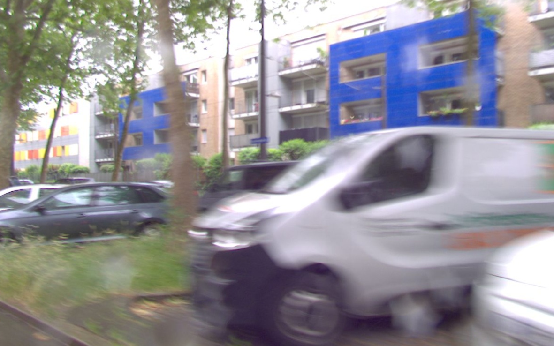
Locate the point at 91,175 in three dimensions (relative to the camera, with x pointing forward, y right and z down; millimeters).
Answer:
(58277, -22255, 224)

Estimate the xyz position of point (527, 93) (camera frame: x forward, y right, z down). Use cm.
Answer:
(2453, 1362, -420)

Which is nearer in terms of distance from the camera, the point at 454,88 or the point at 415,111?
the point at 454,88

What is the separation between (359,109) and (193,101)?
1994cm

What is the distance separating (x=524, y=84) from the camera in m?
24.7

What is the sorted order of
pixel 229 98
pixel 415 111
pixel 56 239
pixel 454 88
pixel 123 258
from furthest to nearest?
1. pixel 415 111
2. pixel 454 88
3. pixel 229 98
4. pixel 56 239
5. pixel 123 258

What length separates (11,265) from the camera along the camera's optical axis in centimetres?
847

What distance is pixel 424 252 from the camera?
3961 millimetres

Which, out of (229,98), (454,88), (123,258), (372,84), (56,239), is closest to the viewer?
(123,258)

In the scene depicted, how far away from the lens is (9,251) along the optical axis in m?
8.70

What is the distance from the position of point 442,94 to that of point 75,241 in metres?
22.5

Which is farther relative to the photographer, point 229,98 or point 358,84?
point 358,84

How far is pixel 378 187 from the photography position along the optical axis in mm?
5725

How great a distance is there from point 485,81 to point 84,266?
22.5 metres

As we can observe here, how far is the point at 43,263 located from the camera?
29.0ft

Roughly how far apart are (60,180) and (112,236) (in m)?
54.5

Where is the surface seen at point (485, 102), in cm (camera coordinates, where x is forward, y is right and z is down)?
(2454, 1130, -368)

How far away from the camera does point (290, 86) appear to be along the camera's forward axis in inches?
1428

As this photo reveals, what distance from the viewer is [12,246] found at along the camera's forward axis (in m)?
8.71

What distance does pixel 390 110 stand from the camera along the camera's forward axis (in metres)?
28.7

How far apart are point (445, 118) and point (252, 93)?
17609 millimetres

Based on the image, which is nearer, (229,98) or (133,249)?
(133,249)

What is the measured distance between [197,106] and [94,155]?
19.5 m
